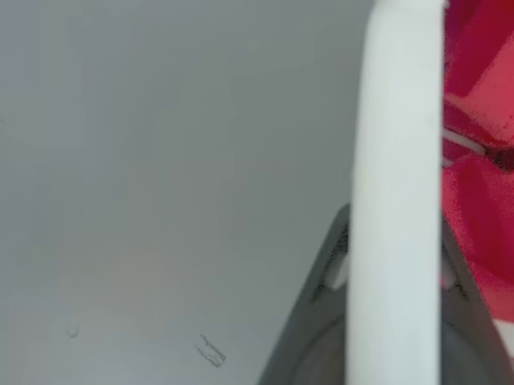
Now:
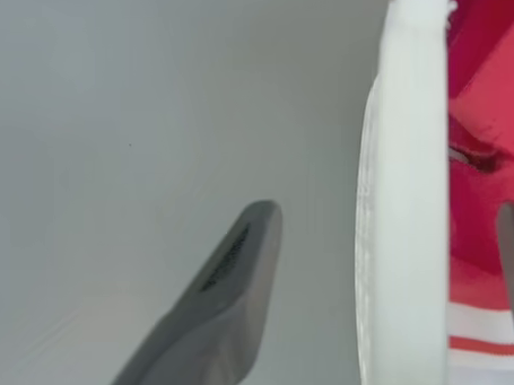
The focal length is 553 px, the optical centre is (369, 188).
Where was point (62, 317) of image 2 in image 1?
[123, 137]
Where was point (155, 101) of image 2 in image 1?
[176, 14]
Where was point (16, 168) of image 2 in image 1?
[97, 50]
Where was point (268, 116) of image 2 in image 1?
[242, 24]
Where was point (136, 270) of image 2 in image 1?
[165, 111]
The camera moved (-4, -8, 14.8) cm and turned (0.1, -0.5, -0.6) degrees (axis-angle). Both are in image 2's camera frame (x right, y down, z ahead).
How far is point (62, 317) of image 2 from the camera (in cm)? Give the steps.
In image 1: (123, 137)
Lens distortion: small
Without the rotation = (123, 137) rotated by (-0.1, 0.5, 0.6) degrees = (129, 136)
Parallax in y = 136 - 317 = -181 px
Pixels from centre = 136 - 188 = -52 px
Depth = (focal length * move down - pixels from centre * move ahead) / parallax = (553 * (-8) - (-52) * 14.8) / (-181) = (-4424 - (-769.6)) / (-181) = -3654.4 / (-181) = 20.2 cm
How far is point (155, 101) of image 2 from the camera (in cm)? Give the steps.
In image 1: (176, 14)
Lens distortion: small
Without the rotation = (176, 14) rotated by (-0.1, 0.5, 0.6) degrees = (183, 14)
Parallax in y = 14 - 101 = -87 px
Pixels from centre = 14 - 188 = -174 px
Depth = (focal length * move down - pixels from centre * move ahead) / parallax = (553 * (-8) - (-174) * 14.8) / (-87) = (-4424 - (-2575.2)) / (-87) = -1848.8 / (-87) = 21.3 cm
